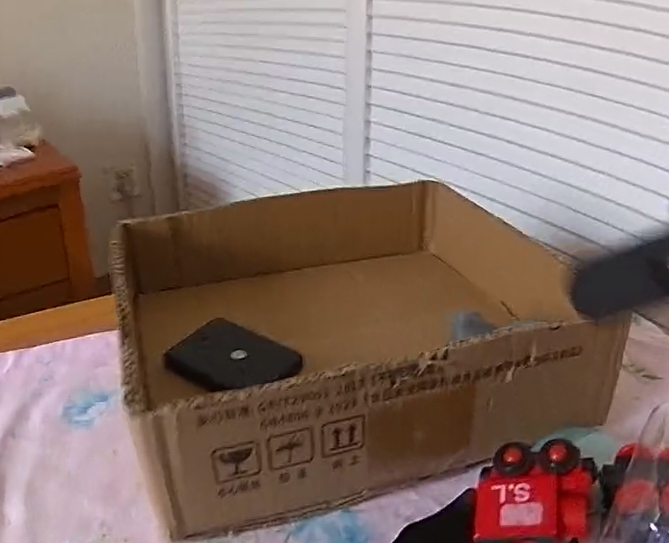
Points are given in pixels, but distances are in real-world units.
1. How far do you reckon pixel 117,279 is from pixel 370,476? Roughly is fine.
185 mm
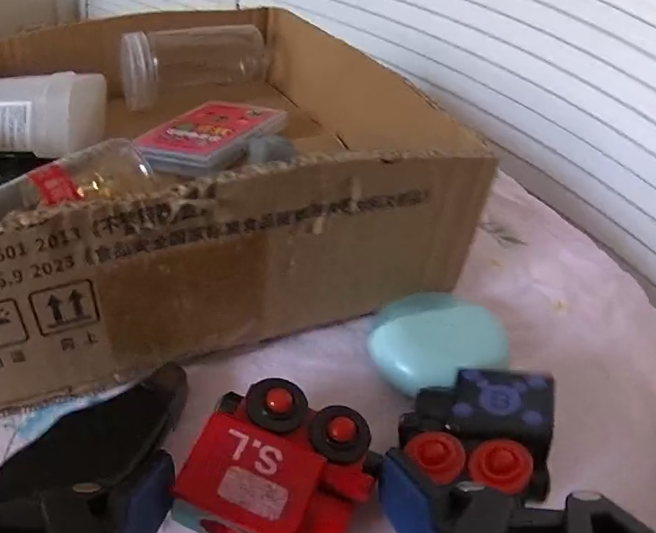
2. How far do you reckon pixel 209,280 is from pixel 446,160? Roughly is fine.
91 mm
